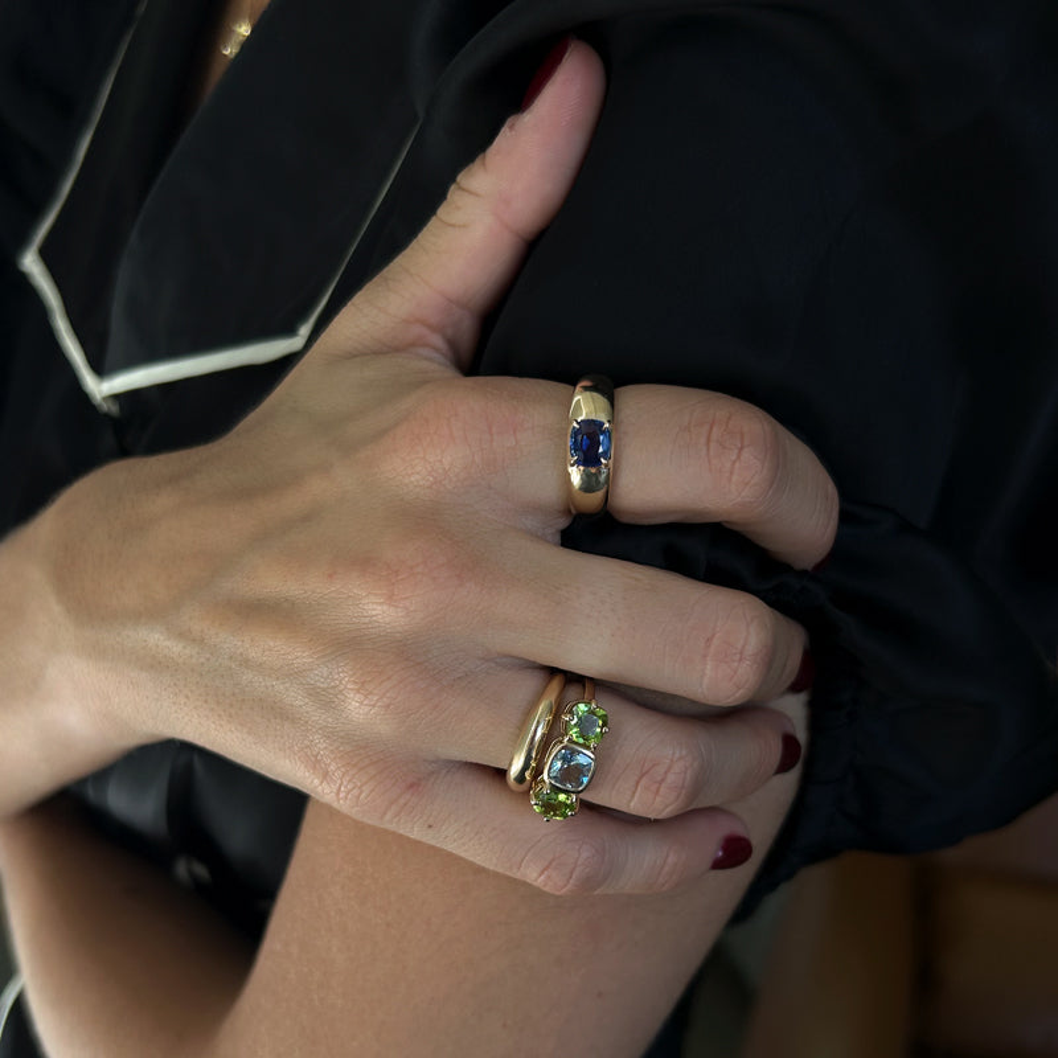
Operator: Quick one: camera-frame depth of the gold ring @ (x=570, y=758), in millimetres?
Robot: I'd say 215 mm.
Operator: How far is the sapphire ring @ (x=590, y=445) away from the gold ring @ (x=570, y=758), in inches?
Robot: approx 1.7 in
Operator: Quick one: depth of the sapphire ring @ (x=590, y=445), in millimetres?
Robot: Somewhere near 209 mm.
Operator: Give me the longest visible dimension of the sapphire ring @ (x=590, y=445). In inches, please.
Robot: close to 0.7 in
